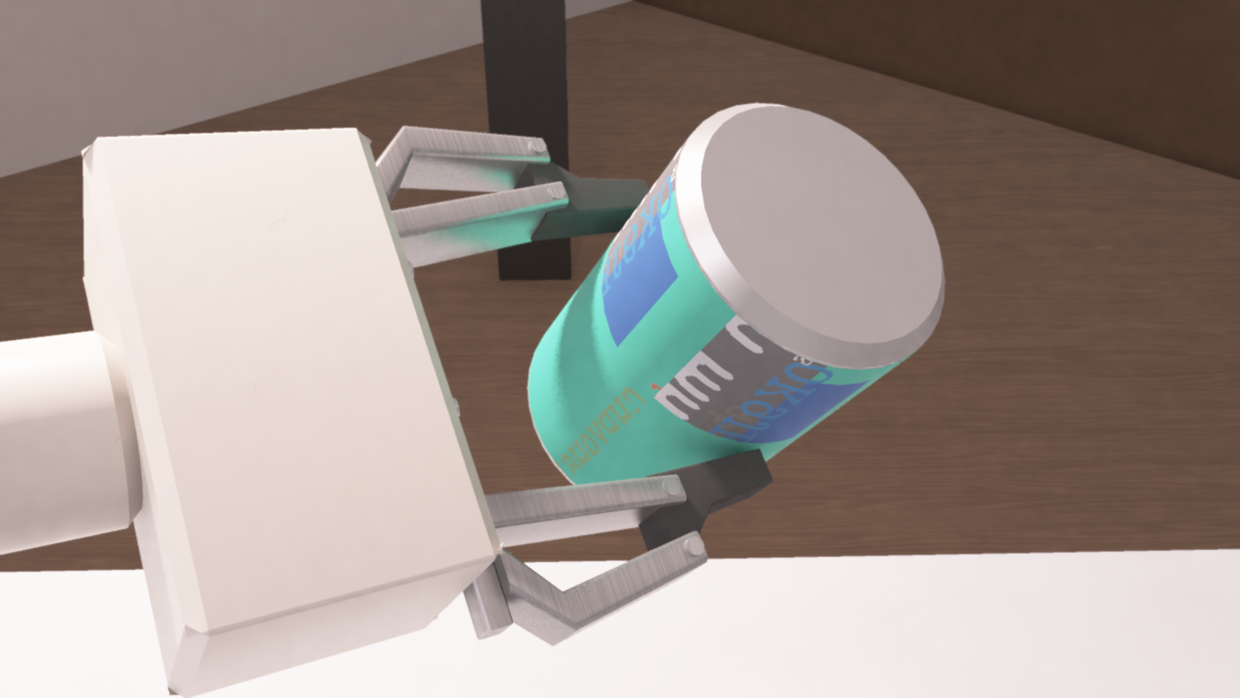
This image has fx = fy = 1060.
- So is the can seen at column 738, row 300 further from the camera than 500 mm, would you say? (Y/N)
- N
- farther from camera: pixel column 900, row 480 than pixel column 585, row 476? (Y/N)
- Y
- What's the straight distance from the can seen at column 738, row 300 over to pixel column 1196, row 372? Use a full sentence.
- The estimated distance from pixel column 1196, row 372 to the can seen at column 738, row 300 is 1863 mm.
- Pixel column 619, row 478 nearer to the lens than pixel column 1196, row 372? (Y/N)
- Y
